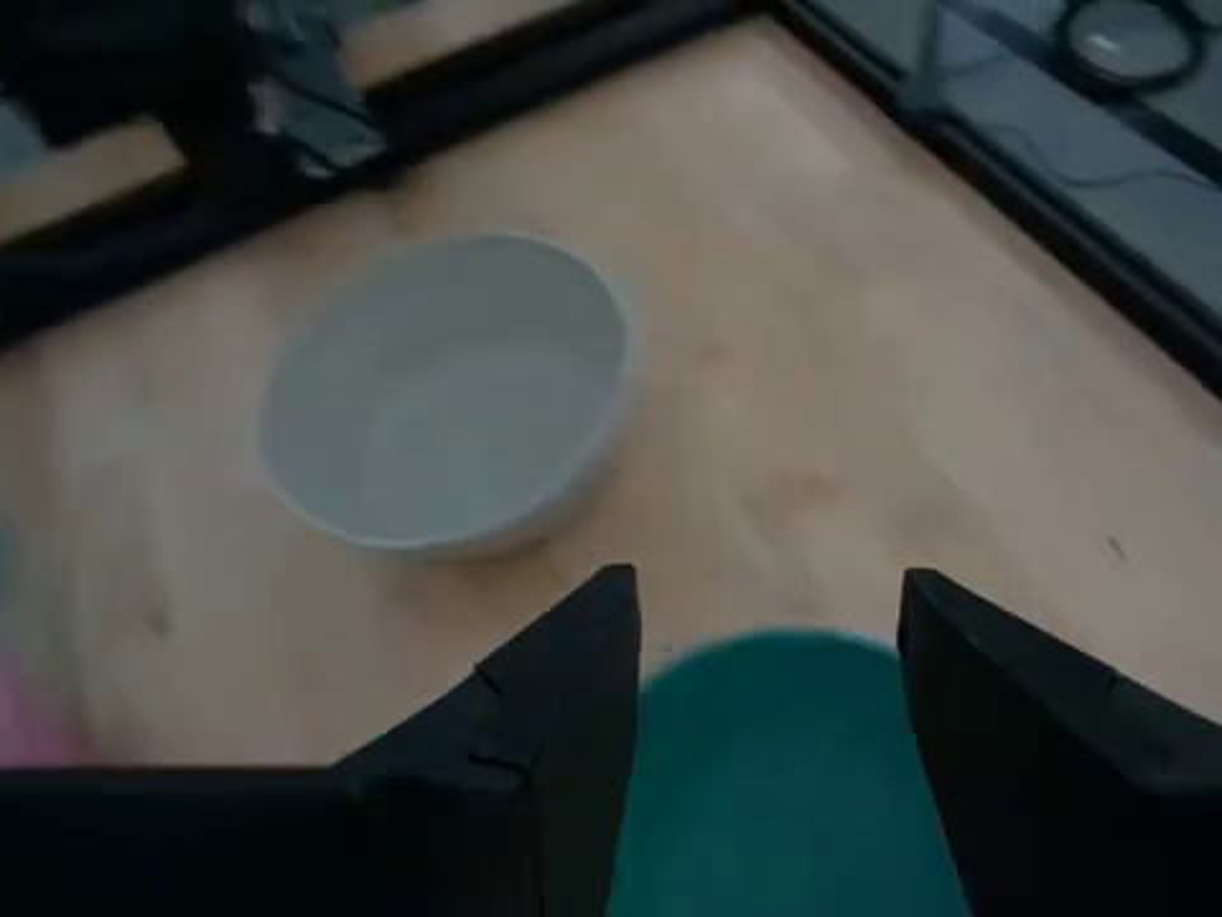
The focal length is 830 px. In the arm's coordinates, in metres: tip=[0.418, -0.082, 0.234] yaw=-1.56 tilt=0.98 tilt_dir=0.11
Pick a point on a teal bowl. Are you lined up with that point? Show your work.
Teal bowl: pixel (775, 767)
Spot straight below the gripper: (797, 878)
Error right in the image ≈ -0.006 m
Error up in the image ≈ 0.035 m
Image right, in the arm's axes = (cos(yaw), sin(yaw)) = (cos(-1.56), sin(-1.56)) = (0.011, -1.000)
Image up, in the arm's axes = (-sin(yaw), cos(yaw)) = (1.000, 0.011)
Move = error right × image right + error up × image up = -0.006 × (0.011, -1.000) + 0.035 × (1.000, 0.011) = (0.035, 0.006) m
Goal = tip + move = (0.418, -0.082) + (0.035, 0.006) = (0.453, -0.076) m
Length of the move = √(0.035² + 0.006²) = 0.036 m
Lined up (within 0.02 m)? 0.036 ≥ 0.02, so no
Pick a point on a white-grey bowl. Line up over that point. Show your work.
White-grey bowl: pixel (449, 393)
Spot straight below the gripper: (797, 878)
Error right in the image ≈ -0.167 m
Error up in the image ≈ 0.239 m
Image right, in the arm's axes = (cos(yaw), sin(yaw)) = (cos(-1.56), sin(-1.56)) = (0.011, -1.000)
Image up, in the arm's axes = (-sin(yaw), cos(yaw)) = (1.000, 0.011)
Move = error right × image right + error up × image up = -0.167 × (0.011, -1.000) + 0.239 × (1.000, 0.011) = (0.237, 0.170) m
Goal = tip + move = (0.418, -0.082) + (0.237, 0.170) = (0.655, 0.088) m
Length of the move = √(0.237² + 0.170²) = 0.292 m
Lined up to begin with (within 0.02 m)? 0.292 ≥ 0.02, so no
